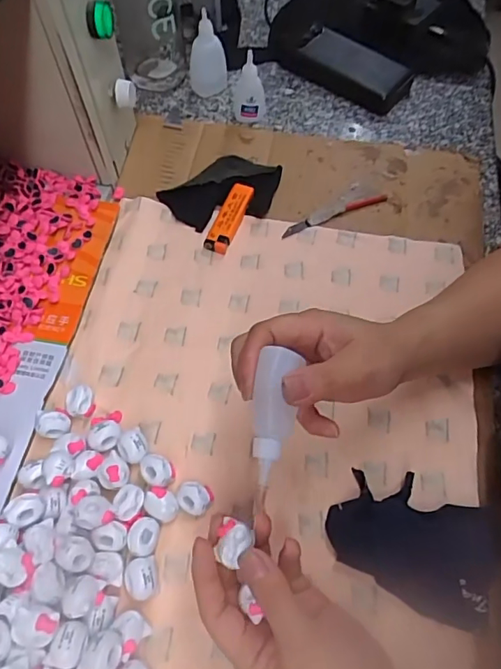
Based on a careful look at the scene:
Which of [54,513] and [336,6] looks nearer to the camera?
[54,513]

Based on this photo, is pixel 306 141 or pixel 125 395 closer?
pixel 125 395

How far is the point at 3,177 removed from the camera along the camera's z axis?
48.7cm

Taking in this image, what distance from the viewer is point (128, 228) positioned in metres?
0.492

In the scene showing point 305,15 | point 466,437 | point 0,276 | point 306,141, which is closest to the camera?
point 466,437

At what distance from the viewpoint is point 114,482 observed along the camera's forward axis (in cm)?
36.5

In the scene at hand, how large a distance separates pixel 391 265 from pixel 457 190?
12.3cm

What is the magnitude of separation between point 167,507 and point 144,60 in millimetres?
502

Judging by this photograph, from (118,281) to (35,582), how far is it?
0.252m

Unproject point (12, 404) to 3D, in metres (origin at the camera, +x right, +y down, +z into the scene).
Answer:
(-0.187, 0.055, 0.398)

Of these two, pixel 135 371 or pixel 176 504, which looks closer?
pixel 176 504

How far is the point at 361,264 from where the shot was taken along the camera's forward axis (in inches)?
18.79

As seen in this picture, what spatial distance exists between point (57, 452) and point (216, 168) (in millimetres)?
313

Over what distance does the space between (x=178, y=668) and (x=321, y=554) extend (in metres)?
0.116

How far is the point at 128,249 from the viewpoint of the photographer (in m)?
0.483

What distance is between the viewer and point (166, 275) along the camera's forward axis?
0.474 metres

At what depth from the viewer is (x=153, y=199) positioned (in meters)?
0.517

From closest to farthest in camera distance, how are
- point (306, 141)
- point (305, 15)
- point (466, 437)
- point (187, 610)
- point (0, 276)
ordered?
point (187, 610) < point (466, 437) < point (0, 276) < point (306, 141) < point (305, 15)

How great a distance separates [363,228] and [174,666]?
1.295 feet

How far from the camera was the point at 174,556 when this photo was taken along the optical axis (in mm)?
364

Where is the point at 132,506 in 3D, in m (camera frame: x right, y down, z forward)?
(-0.083, 0.121, 0.358)

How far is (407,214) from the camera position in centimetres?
50.9

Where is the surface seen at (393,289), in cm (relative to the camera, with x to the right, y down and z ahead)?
(13.3, -4.2, 47.1)
